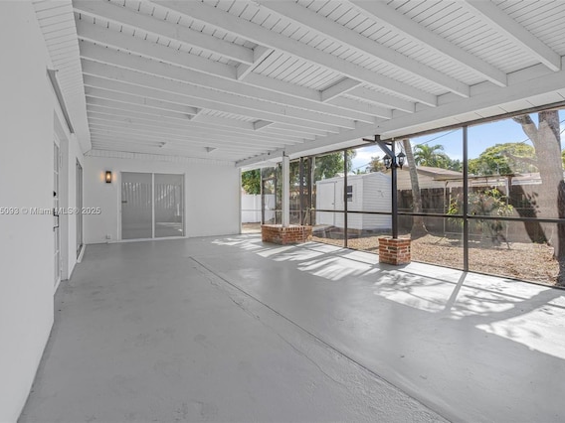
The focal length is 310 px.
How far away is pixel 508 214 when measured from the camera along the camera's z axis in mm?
5220

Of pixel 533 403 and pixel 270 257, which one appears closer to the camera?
pixel 533 403

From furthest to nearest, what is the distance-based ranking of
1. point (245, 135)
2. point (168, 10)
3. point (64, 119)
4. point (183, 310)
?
point (245, 135), point (64, 119), point (183, 310), point (168, 10)

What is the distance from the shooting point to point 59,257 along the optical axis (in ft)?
15.8

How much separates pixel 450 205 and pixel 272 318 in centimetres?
464

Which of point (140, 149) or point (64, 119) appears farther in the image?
point (140, 149)

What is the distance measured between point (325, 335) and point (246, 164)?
28.0 feet

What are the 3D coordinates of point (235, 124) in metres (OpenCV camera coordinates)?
(-0.92, -1.71, 6.21)

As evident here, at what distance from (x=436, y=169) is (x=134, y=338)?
20.8 ft

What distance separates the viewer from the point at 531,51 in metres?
3.01

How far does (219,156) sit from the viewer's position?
10151mm

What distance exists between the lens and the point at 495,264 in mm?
5694

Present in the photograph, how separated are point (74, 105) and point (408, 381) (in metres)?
5.18

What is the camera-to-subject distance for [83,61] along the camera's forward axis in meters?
3.63

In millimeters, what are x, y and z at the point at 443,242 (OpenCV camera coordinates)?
(3326, 649, 6388)

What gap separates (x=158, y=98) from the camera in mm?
4476

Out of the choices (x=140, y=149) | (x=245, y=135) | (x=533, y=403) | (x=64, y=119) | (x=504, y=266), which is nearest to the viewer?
(x=533, y=403)

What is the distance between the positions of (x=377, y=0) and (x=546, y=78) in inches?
102

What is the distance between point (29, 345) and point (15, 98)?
5.06 ft

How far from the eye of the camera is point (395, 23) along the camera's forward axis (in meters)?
2.62

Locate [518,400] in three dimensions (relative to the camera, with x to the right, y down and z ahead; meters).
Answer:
(1.45, 1.16, 1.89)

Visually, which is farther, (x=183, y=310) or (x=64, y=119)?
(x=64, y=119)

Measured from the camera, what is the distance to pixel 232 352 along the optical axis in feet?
8.30
